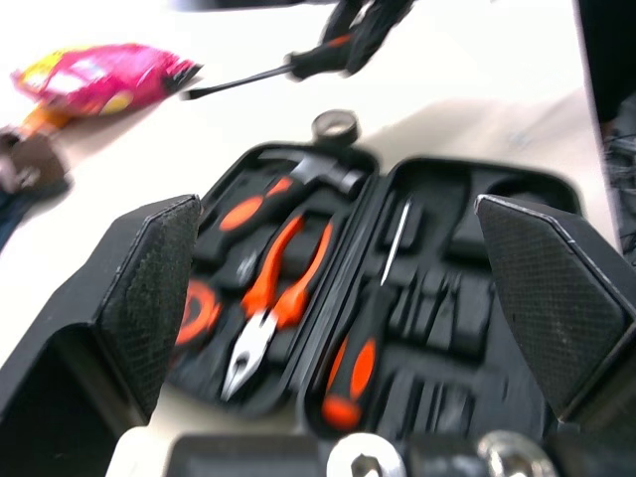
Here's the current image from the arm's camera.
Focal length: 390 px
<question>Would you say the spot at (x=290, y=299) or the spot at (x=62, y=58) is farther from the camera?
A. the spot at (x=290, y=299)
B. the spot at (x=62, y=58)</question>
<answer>B. the spot at (x=62, y=58)</answer>
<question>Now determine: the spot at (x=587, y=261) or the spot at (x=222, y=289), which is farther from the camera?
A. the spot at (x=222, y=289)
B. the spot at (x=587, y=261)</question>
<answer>A. the spot at (x=222, y=289)</answer>
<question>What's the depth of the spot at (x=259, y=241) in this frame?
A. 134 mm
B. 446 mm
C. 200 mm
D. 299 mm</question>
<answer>D. 299 mm</answer>
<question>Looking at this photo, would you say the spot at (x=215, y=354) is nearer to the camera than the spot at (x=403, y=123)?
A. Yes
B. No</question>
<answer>A. Yes</answer>
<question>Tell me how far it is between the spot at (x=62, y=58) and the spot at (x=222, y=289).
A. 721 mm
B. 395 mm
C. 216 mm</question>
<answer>B. 395 mm</answer>
